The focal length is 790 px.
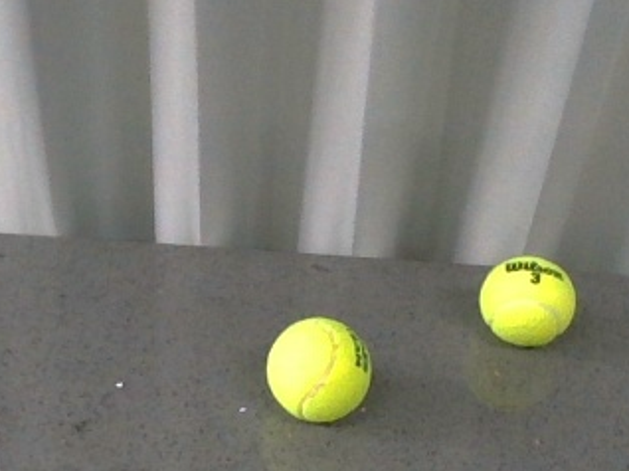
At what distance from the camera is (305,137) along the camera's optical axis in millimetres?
685

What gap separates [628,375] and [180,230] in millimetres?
387

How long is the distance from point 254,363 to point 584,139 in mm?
337

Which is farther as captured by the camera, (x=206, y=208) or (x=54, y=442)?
(x=206, y=208)

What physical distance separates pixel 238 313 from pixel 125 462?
187 millimetres

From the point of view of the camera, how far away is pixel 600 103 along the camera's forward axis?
0.67 metres

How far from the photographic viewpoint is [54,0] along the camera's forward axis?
620 millimetres

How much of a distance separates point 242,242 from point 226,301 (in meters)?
0.11

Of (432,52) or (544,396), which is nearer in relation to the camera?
(544,396)

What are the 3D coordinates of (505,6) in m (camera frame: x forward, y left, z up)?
(0.638, -0.146, 0.175)

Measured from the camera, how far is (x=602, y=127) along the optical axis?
2.242ft

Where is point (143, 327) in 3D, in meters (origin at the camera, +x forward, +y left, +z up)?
(0.591, 0.131, -0.070)

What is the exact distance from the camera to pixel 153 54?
637 millimetres

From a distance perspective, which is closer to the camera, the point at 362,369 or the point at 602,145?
the point at 362,369

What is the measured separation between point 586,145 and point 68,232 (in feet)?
1.51

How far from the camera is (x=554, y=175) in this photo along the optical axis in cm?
69.2

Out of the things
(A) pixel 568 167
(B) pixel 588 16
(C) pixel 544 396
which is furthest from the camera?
(A) pixel 568 167

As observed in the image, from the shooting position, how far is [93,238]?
2.407ft

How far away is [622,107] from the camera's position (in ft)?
2.23

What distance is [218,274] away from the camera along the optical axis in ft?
2.23

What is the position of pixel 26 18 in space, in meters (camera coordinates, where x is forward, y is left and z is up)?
(0.613, 0.226, 0.170)

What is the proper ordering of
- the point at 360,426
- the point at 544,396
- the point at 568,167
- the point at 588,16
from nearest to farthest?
the point at 360,426 < the point at 544,396 < the point at 588,16 < the point at 568,167

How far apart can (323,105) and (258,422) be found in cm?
28.1
